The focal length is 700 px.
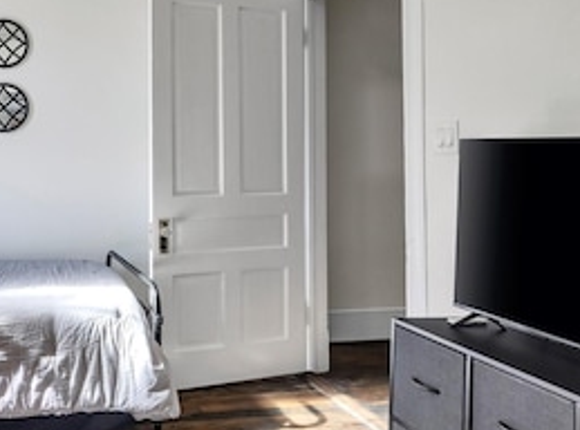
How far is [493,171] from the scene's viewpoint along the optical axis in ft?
7.58

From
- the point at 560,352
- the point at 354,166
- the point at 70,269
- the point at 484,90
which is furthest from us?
the point at 354,166

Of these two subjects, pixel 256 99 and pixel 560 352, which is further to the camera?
pixel 256 99

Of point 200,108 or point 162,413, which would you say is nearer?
point 162,413

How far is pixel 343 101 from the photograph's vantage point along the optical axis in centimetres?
464

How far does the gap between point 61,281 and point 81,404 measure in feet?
2.15

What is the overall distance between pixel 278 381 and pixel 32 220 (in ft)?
5.49

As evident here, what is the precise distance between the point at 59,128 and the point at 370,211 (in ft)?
6.91

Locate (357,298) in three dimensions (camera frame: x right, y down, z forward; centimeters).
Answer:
(40, 53, 481)

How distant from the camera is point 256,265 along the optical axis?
3845 mm

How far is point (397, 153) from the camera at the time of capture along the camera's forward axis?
15.8 feet

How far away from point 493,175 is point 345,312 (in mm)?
2599

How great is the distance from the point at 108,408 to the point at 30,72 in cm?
209

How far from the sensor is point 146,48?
13.7 feet

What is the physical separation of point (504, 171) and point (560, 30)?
18.8 inches

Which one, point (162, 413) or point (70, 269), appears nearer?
point (162, 413)

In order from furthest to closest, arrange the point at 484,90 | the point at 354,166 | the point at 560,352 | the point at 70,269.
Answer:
the point at 354,166 → the point at 70,269 → the point at 484,90 → the point at 560,352

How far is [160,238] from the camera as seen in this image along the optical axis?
11.5ft

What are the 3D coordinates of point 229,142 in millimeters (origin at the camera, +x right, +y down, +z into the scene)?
(-332, -392, 3721)

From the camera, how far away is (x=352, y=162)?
186 inches

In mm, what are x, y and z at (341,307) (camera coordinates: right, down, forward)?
(297, 591, 4773)

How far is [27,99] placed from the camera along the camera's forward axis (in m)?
3.88

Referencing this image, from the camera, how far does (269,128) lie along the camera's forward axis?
3.85 m
